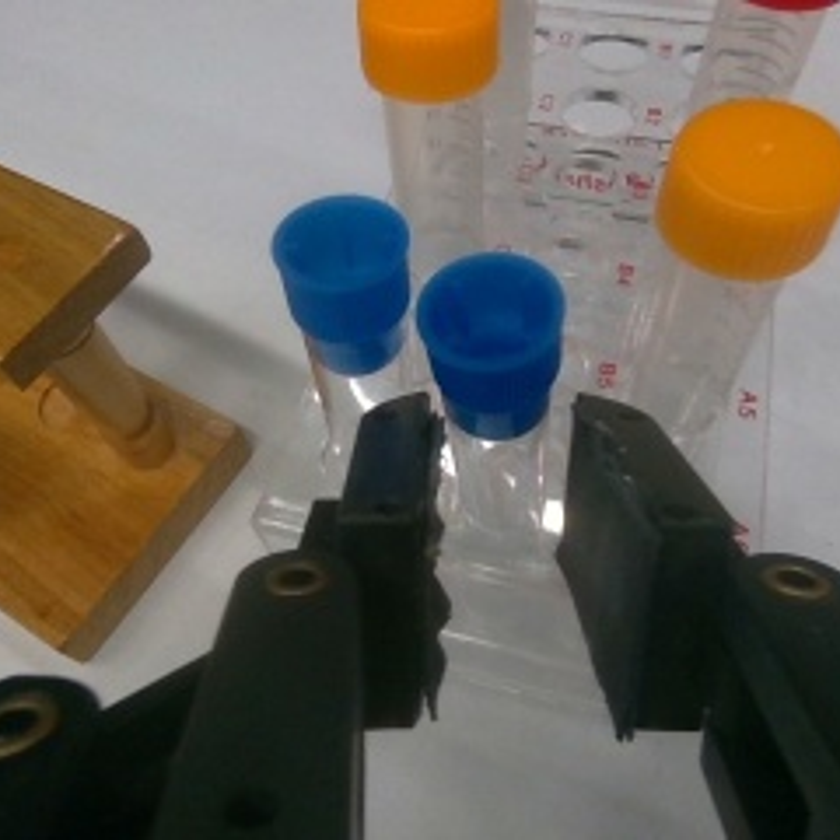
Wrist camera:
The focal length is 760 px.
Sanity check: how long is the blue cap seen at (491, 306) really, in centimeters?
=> 1.8 cm, roughly.
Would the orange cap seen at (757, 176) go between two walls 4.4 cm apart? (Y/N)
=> Y
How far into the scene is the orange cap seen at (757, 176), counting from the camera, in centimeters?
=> Maybe 8.6 cm.
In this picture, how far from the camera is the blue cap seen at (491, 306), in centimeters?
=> Looks like 7.1 cm.
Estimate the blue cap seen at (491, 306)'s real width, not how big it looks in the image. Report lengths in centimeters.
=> Roughly 1.2 cm.
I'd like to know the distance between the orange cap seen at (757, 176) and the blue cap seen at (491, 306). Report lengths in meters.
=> About 0.039 m apart.
